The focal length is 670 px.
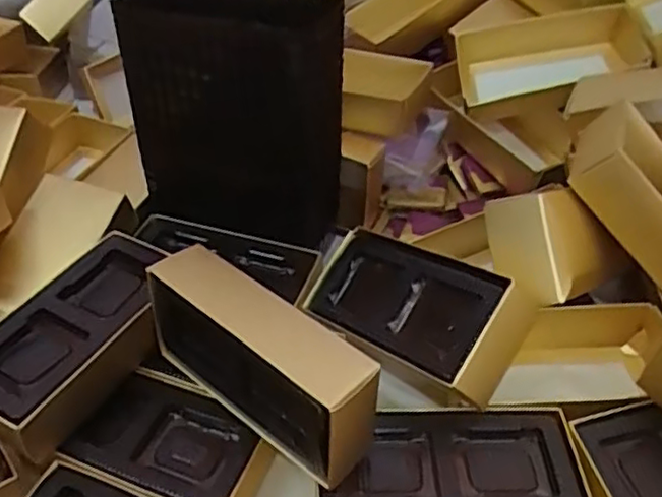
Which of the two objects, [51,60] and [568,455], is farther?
[51,60]

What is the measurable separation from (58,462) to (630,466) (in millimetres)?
254

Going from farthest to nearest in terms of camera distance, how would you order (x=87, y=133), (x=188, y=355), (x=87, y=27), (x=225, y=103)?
(x=87, y=27)
(x=87, y=133)
(x=225, y=103)
(x=188, y=355)

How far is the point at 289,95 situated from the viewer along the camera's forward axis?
1.199 ft

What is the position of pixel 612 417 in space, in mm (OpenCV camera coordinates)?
(130, 78, 310)

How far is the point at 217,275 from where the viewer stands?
0.30 meters

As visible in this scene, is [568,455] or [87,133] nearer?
[568,455]

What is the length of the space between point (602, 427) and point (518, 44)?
280 millimetres

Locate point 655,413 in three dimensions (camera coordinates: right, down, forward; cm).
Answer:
(14.9, 7.6, 31.0)

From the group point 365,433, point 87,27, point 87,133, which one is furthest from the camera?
point 87,27

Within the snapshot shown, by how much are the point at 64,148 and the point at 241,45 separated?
10.17 inches

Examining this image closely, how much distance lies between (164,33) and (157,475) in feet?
0.71

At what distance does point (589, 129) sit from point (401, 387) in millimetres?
175

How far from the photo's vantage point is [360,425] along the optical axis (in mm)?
274

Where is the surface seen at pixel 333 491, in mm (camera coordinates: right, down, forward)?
(1, 104, 283)

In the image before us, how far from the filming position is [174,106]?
1.244ft

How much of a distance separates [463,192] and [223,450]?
25.1 centimetres

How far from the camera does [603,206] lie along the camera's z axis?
13.54 inches

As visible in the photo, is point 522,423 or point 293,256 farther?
point 293,256

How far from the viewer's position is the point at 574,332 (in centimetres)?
37.1

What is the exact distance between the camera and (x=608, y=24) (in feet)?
1.54

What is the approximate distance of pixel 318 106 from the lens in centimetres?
37.2

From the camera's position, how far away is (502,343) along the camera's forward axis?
0.990ft
